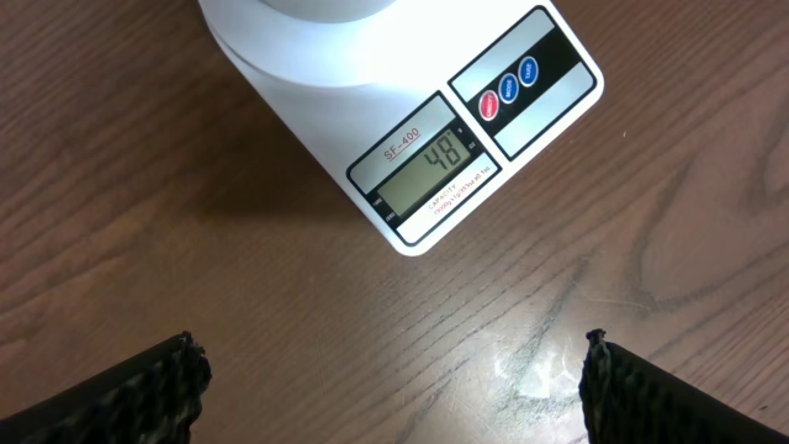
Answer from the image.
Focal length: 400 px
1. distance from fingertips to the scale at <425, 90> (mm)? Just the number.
158
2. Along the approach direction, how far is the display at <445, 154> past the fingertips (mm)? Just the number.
140
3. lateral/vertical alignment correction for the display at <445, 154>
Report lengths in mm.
right by 26, up by 9
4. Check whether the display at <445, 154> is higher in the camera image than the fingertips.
yes
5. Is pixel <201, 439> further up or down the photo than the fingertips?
down
